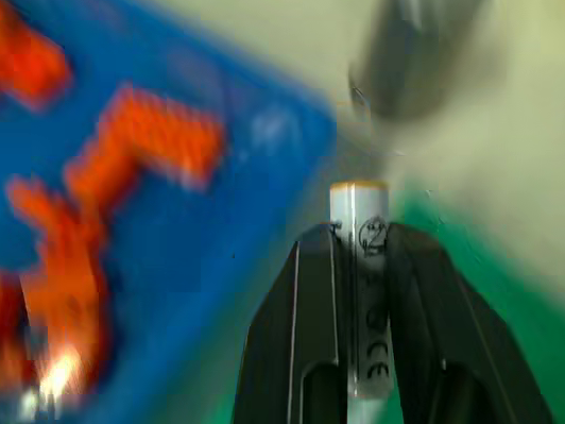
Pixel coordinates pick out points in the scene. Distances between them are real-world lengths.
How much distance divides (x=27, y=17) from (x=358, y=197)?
26.2 cm

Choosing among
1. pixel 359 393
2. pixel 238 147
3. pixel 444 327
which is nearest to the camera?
pixel 444 327

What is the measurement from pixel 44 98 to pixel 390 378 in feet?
0.780

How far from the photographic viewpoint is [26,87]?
0.234m

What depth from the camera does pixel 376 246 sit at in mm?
89

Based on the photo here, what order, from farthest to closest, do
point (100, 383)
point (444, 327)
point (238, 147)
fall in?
point (238, 147), point (100, 383), point (444, 327)

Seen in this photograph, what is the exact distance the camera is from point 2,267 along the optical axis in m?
0.205

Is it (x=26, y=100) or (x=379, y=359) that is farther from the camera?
(x=26, y=100)

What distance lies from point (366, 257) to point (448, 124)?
0.602 feet

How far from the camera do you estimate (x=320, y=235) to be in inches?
3.44

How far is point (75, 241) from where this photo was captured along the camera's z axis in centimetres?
20.3

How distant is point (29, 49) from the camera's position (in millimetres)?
243

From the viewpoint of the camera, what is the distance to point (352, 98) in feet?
0.812

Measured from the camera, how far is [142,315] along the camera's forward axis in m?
0.199

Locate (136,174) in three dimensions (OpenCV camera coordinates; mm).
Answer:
(-77, -20, 224)

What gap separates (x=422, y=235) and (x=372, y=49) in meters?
0.144

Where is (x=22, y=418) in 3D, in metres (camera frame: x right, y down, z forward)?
(-0.111, 0.089, 0.183)

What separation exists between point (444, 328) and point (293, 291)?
0.079 feet

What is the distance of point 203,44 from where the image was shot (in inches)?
7.53

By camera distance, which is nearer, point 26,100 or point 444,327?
point 444,327

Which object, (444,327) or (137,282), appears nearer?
(444,327)

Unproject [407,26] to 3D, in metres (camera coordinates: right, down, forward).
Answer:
(0.056, -0.083, 0.184)
